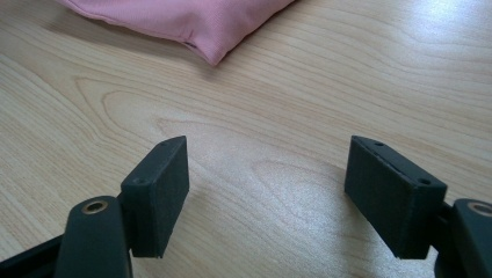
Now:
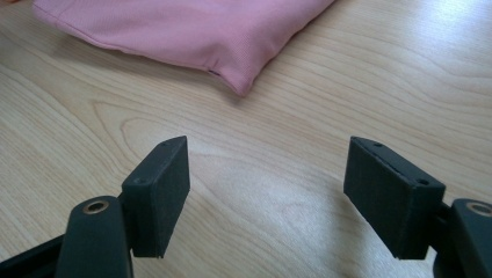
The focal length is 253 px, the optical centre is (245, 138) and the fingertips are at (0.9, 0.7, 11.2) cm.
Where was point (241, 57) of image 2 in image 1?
[213, 26]
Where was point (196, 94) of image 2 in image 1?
[175, 67]
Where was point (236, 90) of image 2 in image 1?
[208, 60]
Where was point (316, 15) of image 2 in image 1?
out of view
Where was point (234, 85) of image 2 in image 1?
[207, 54]
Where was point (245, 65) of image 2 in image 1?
[216, 34]
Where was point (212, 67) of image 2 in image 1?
[188, 39]
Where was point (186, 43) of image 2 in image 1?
[162, 14]
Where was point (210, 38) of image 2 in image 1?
[185, 7]
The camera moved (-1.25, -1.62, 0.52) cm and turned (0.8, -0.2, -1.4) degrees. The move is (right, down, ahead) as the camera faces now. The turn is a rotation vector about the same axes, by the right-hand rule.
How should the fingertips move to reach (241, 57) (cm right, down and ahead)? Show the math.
In image 1: (213, 26)
Lens distortion: small
Corrected for the turn = (213, 26) rotated by (-0.8, 0.2, 1.4) degrees = (217, 30)
Disparity in y = 30 - 57 = -27 px
Pixels from centre = 30 - 138 = -108 px
Depth = (focal length × move down - pixels from centre × move ahead) / disparity = (253 × (-1.62) - (-108) × 0.52) / (-27) = (-409.86 - (-56.16)) / (-27) = -353.7 / (-27) = 13.1 cm
Right of the camera = (x - centre x) × depth / focal length = (241 - 245) × 13.1 / 253 = -0.2 cm
Down from the camera = (y - centre y) × depth / focal length = (57 - 138) × 13.1 / 253 = -4.2 cm
Offset = (right, down, depth) - fingertips = (-0.2, -4.2, 13.1) - (0.9, 0.7, 11.2) = (-1.1, -4.9, 1.9) cm
Would closing now pinch that exact spot? no
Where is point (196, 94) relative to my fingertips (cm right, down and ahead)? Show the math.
In image 1: (175, 67)
Lens distortion: small
Corrected for the turn = (175, 67) rotated by (-0.8, 0.2, 1.4) degrees = (178, 69)
Disparity in y = 69 - 94 = -25 px
Pixels from centre = 69 - 138 = -69 px
Depth = (focal length × move down - pixels from centre × move ahead) / disparity = (253 × (-1.62) - (-69) × 0.52) / (-25) = (-409.86 - (-35.88)) / (-25) = -373.98 / (-25) = 15.0 cm
Right of the camera = (x - centre x) × depth / focal length = (196 - 245) × 15.0 / 253 = -2.9 cm
Down from the camera = (y - centre y) × depth / focal length = (94 - 138) × 15.0 / 253 = -2.6 cm
Offset = (right, down, depth) - fingertips = (-2.9, -2.6, 15.0) - (0.9, 0.7, 11.2) = (-3.8, -3.3, 3.8) cm
Would closing now pinch that exact spot? no
